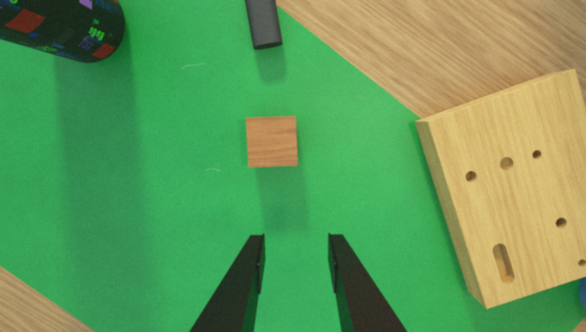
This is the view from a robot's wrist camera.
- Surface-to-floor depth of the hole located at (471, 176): 7 mm
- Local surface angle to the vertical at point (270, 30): 87°
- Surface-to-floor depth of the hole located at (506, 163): 4 mm
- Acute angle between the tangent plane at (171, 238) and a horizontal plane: 0°
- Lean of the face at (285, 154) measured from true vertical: 90°
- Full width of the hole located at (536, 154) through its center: 6 mm
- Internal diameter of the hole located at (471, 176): 7 mm
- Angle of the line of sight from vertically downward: 7°
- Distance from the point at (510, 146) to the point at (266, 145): 155 mm
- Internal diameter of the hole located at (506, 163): 9 mm
